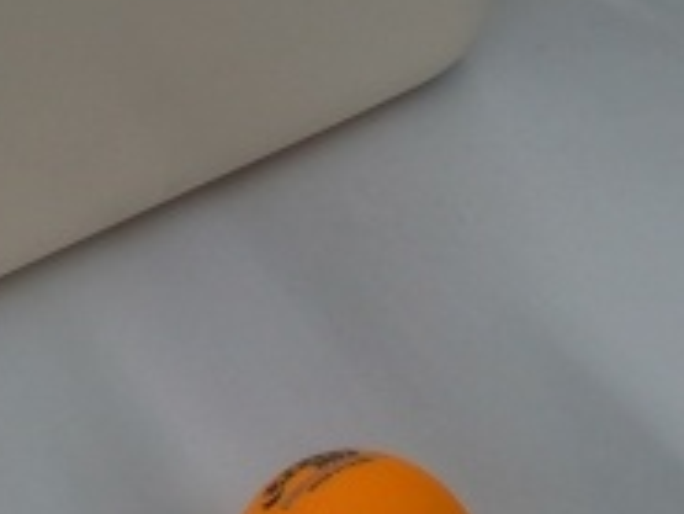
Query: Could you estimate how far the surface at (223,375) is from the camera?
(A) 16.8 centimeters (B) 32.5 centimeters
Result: (A)
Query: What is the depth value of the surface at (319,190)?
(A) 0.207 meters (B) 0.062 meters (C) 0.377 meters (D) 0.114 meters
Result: (A)
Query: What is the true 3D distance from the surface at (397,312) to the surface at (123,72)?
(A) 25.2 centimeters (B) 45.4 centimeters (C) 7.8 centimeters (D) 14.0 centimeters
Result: (C)
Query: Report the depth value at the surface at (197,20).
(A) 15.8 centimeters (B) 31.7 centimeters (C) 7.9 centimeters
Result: (A)
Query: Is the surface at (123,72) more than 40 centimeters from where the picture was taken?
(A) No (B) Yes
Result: (A)
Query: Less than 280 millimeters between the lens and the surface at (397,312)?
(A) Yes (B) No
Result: (A)
